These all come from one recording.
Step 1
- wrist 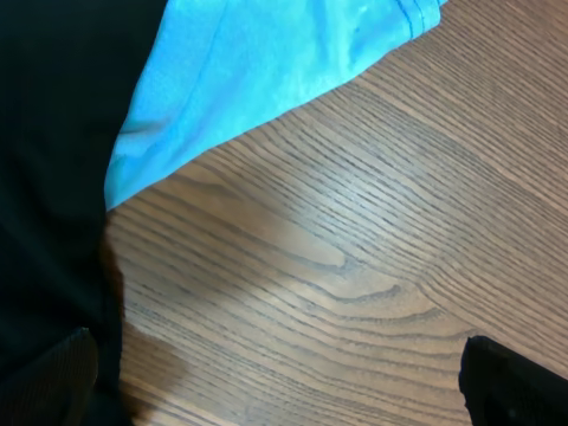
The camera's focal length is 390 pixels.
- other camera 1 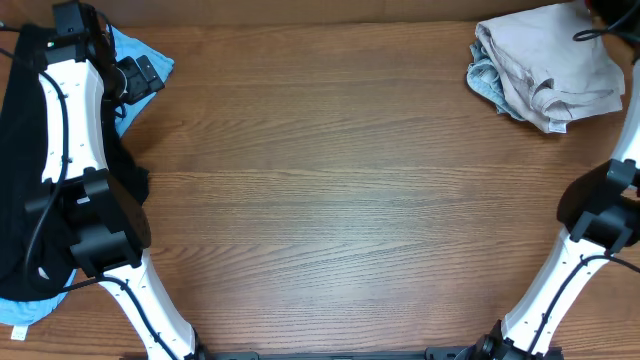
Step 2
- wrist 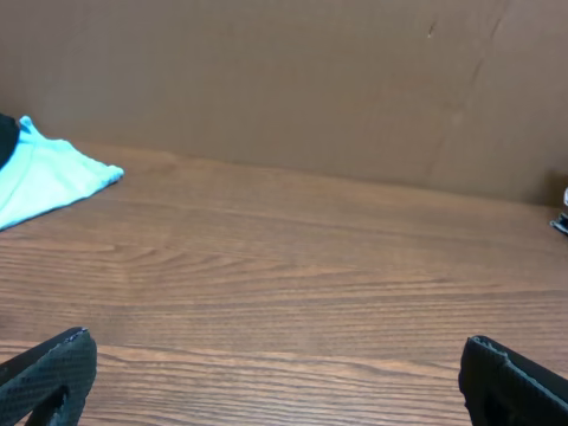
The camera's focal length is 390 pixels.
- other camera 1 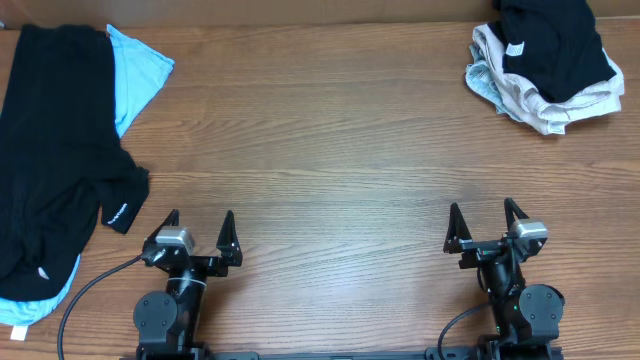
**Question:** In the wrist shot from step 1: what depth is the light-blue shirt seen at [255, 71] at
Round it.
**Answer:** The picture puts the light-blue shirt seen at [255, 71] at a depth of 8 inches.

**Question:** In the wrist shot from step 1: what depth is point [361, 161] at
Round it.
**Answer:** Point [361, 161] is at a depth of 9 inches.

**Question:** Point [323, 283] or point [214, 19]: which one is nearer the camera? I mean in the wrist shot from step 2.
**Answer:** Comparing point [323, 283] and point [214, 19], the smaller distance from the camera belongs to point [323, 283].

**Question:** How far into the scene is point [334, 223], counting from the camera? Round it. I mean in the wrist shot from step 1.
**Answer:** Along the camera's viewing axis, point [334, 223] is 9 inches out.

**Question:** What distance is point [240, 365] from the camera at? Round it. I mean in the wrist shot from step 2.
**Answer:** The scene depth at point [240, 365] is 11 inches.

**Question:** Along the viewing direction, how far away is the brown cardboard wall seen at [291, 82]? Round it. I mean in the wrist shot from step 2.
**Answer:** The estimated depth of the brown cardboard wall seen at [291, 82] from the camera is 22 inches.

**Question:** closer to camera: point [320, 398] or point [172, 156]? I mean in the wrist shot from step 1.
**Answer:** Between point [320, 398] and point [172, 156], the lens is nearest to point [172, 156].

